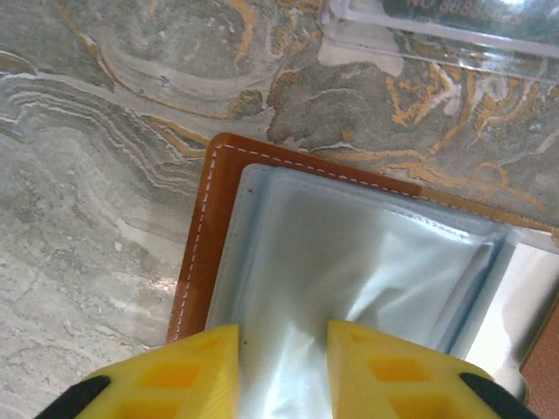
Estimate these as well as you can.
the brown leather bifold card holder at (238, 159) approach depth from the fingertips ... 19 mm
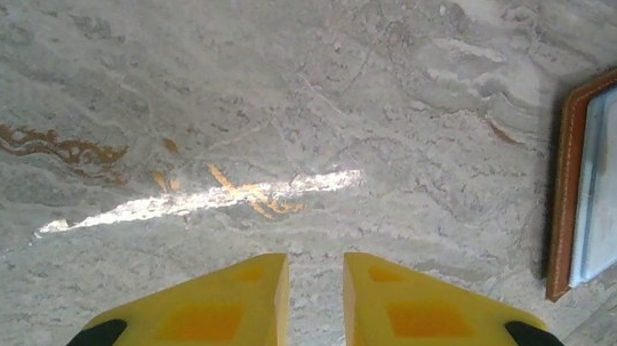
the brown leather approach depth from the fingertips ... 89 mm
